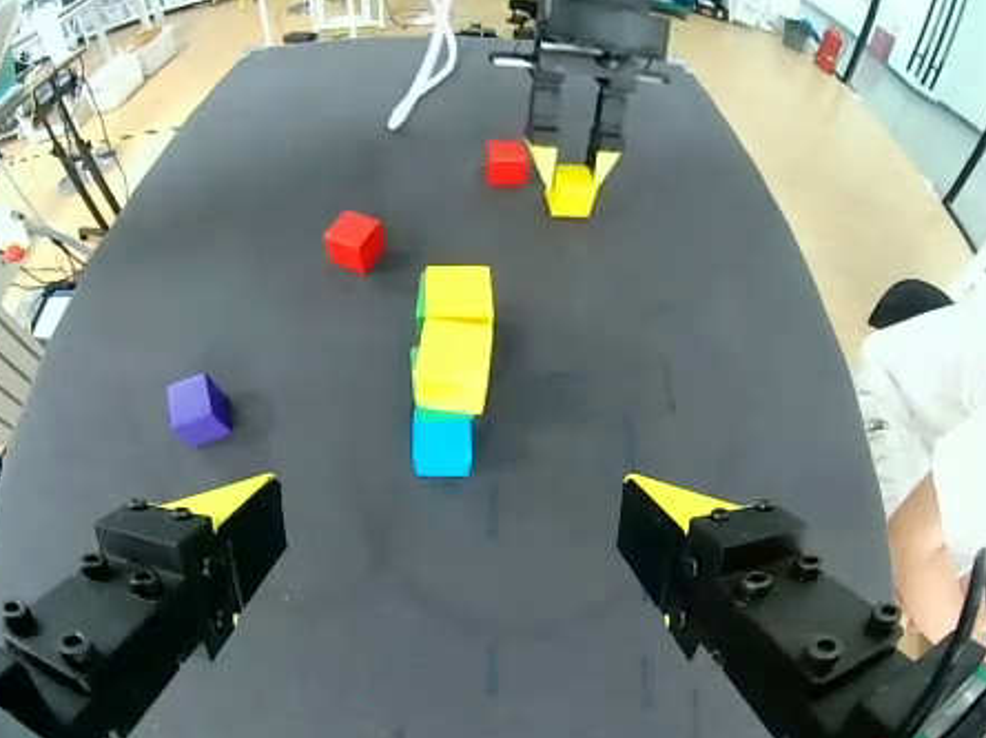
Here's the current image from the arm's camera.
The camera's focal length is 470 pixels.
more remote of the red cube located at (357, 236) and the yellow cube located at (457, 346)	the red cube
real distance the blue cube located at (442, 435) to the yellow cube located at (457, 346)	6 cm
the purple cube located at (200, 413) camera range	23 cm
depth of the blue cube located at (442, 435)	23 cm
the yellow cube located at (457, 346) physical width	3 cm
